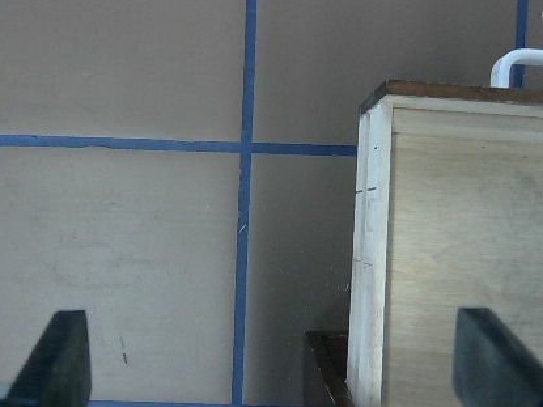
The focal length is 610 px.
> please estimate depth for the surface at x=4, y=149
Somewhere near 52.8 centimetres.
> In terms of distance to the camera, which is greater: the surface at x=360, y=268 or the surface at x=255, y=402?
That would be the surface at x=255, y=402.
> Kindly provide the distance between the surface at x=360, y=268 and the surface at x=4, y=149.
Around 32.8 centimetres, point to point.
> How far is the surface at x=255, y=402 away from the surface at x=530, y=333?
Approximately 24.4 centimetres.
> Which object lies further away from the lens, the surface at x=530, y=333 or the surface at x=47, y=157?
The surface at x=47, y=157 is the more distant one.
> distance from camera to the surface at x=11, y=333?
Roughly 54.2 centimetres from the viewpoint.
> What depth would a depth sensor at the camera report for the surface at x=336, y=353?
50.6 centimetres or so.
> Could you tell me how far apart the surface at x=11, y=333 and the surface at x=47, y=157 really are?
It comes to 16.1 centimetres.
